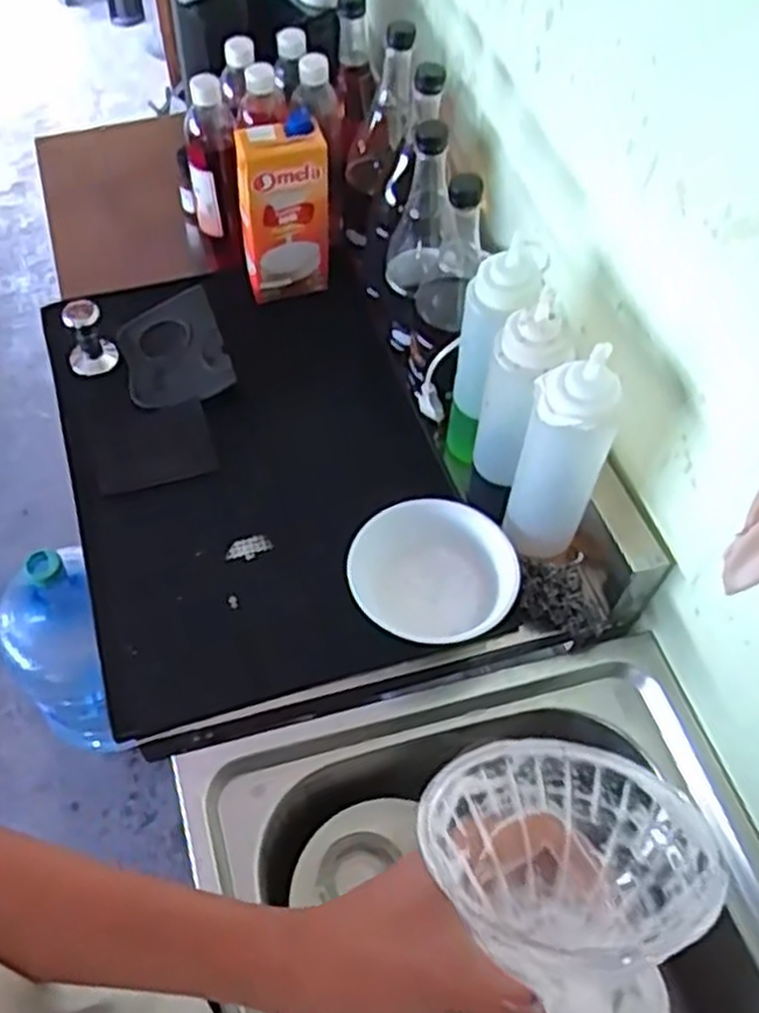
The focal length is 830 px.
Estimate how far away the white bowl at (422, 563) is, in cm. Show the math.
Opposite edges: (345, 572), (520, 572)
True size ≈ 16.7 cm
Size in the image = 520 − 345 = 175 px
Distance = focal length × true size ÷ size in the image = 830 × 16.7 ÷ 175 = 79.2 cm
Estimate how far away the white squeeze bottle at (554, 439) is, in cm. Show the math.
Opposite edges: (599, 343), (549, 559)
True size ≈ 19.9 cm
Size in the image = √((599 − 549)² + (559 − 343)²) = 222 px
Distance = focal length × true size ÷ size in the image = 830 × 19.9 ÷ 222 = 74.4 cm
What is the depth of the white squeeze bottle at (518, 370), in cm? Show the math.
Opposite edges: (555, 303), (474, 470)
True size ≈ 17.0 cm
Size in the image = √((555 − 474)² + (470 − 303)²) = 186 px
Distance = focal length × true size ÷ size in the image = 830 × 17.0 ÷ 186 = 75.9 cm
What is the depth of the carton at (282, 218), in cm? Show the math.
Opposite edges: (290, 110), (303, 295)
True size ≈ 22.0 cm
Size in the image = √((303 − 290)² + (295 − 110)²) = 185 px
Distance = focal length × true size ÷ size in the image = 830 × 22.0 ÷ 185 = 98.7 cm
